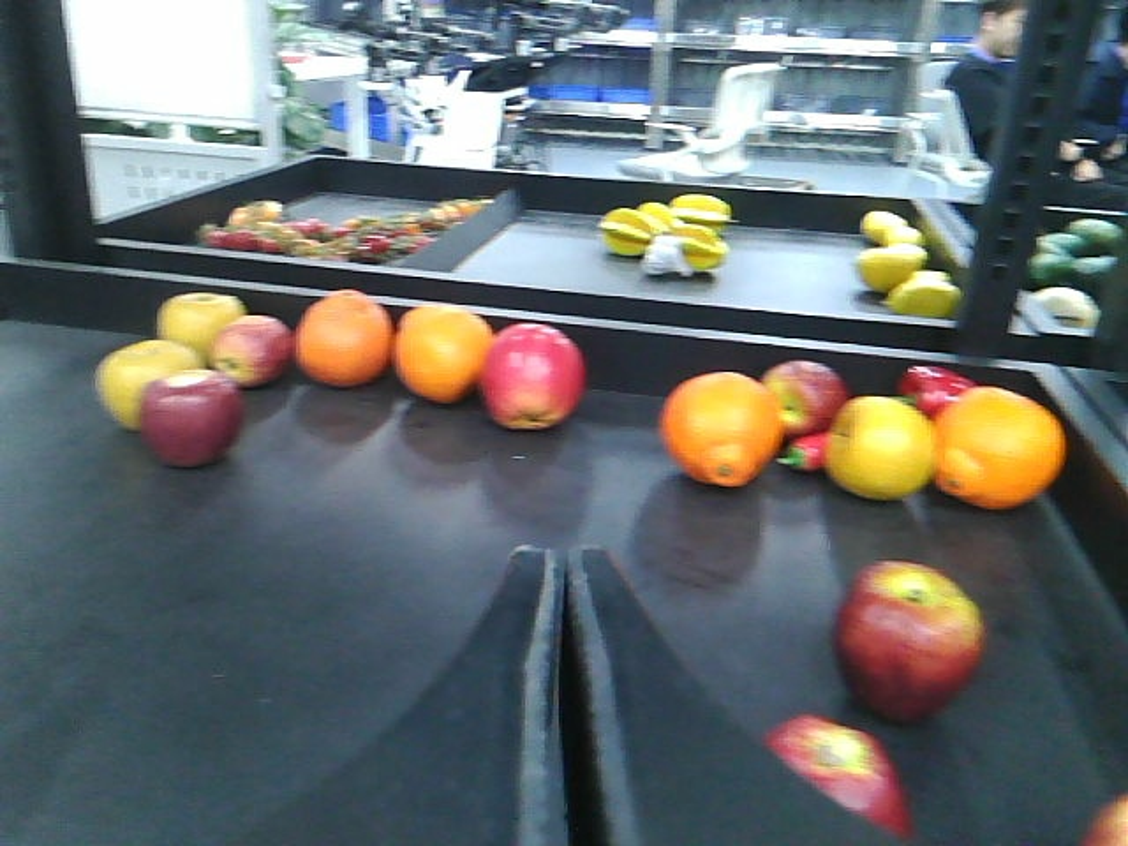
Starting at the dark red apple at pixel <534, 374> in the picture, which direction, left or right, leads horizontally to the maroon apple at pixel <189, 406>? Left
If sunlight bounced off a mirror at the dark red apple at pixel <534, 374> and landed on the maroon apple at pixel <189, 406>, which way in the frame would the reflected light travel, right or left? Left
